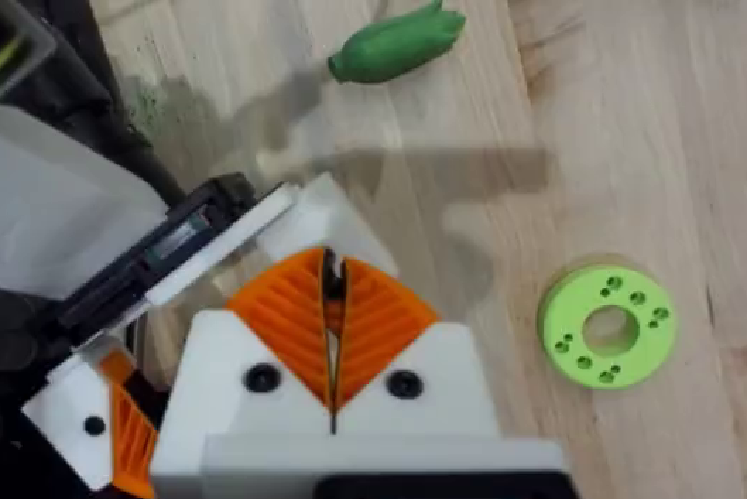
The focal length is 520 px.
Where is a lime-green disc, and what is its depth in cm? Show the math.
Pixel: (609, 366)
Opposite edges: (562, 280), (653, 371)
Size in pixels = sqrt((653 - 562)**2 + (371 - 280)**2) = 129 px
Actual size ~ 9.0 cm
Depth = focal length * actual size / size in pixels = 520 * 9.0 / 129 = 36.3 cm
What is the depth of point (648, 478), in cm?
39.5
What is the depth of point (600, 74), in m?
0.35
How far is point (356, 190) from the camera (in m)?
0.38
